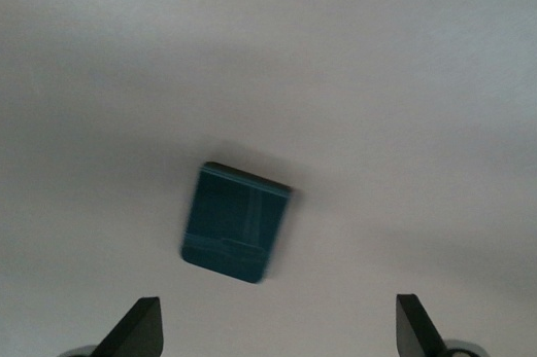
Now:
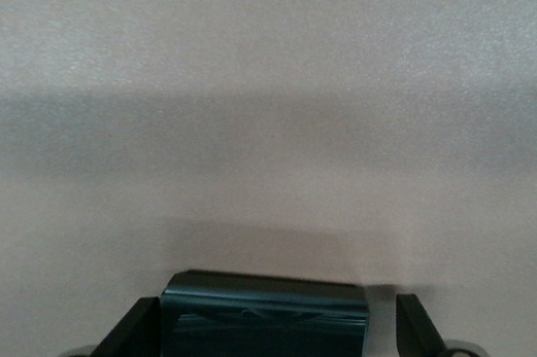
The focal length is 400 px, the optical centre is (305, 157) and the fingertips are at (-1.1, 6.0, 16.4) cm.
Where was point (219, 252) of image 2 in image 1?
[230, 157]
